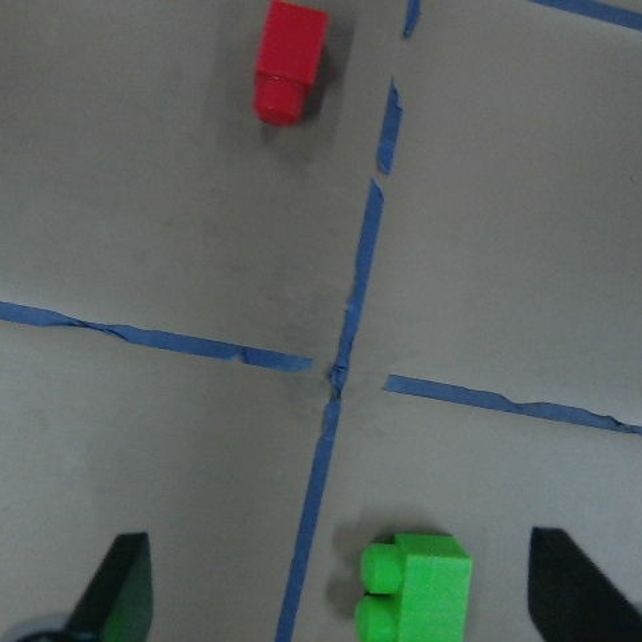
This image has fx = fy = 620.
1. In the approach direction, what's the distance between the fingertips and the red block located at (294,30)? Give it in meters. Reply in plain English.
Moving straight along its axis, the tool tip reaches the level of the red block located at (294,30) after 0.180 m.
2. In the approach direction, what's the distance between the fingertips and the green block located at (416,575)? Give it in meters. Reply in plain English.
Moving straight along its axis, the tool tip reaches the level of the green block located at (416,575) after 0.176 m.
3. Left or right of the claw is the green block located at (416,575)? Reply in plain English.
The green block located at (416,575) is positioned to the gripper's right.
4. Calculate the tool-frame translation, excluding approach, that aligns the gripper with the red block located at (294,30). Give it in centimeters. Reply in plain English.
To center the red block located at (294,30) on the tool axis, the gripper moves 1.0 cm left and 18.8 cm up.
